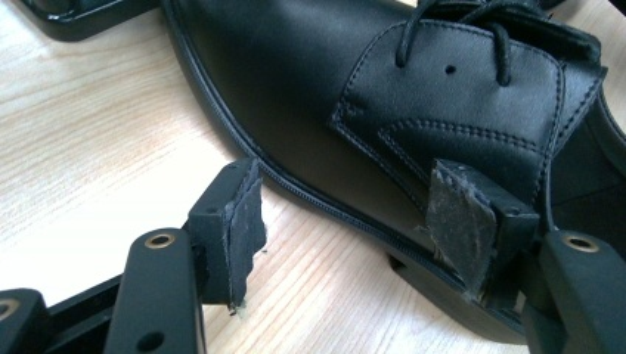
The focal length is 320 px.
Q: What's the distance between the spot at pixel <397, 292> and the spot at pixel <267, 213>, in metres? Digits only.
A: 0.080
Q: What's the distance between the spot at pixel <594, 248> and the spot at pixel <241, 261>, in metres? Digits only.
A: 0.078
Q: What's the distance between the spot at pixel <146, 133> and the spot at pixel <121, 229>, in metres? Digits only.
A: 0.048
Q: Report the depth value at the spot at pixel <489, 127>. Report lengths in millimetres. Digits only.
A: 104
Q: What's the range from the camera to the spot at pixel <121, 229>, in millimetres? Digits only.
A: 139
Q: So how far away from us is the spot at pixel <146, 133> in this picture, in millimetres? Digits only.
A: 157
